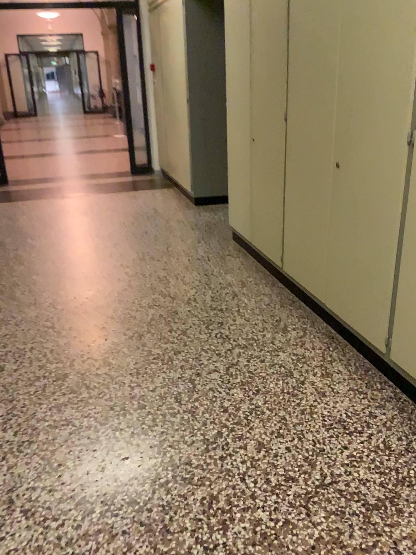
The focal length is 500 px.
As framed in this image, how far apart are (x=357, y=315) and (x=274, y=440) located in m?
0.85

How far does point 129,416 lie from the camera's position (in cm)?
228

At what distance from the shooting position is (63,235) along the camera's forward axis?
15.8 ft

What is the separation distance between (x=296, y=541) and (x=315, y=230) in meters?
1.71

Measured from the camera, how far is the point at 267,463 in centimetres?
197

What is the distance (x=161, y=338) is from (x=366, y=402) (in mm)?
1194

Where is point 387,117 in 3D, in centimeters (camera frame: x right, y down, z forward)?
(75, -67, 209)

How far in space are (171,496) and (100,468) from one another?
1.06 ft

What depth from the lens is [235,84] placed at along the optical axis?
3.82 m

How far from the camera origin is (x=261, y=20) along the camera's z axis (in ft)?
10.5

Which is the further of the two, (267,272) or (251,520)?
(267,272)

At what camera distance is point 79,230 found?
494cm

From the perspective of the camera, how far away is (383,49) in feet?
6.75

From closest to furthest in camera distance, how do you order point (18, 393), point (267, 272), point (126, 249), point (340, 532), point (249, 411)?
point (340, 532) → point (249, 411) → point (18, 393) → point (267, 272) → point (126, 249)

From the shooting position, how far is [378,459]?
6.46ft

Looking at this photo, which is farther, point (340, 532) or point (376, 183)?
point (376, 183)

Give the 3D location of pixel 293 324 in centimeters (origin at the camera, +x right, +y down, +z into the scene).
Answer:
(51, 28, 299)

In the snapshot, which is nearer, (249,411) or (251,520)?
(251,520)

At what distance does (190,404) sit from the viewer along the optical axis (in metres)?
2.35

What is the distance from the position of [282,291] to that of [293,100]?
4.08 ft

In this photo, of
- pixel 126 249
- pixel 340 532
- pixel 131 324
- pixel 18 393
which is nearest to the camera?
pixel 340 532

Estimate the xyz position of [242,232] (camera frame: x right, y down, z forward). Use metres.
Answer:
(0.29, -0.38, 4.22)

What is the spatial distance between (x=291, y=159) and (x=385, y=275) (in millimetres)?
1107
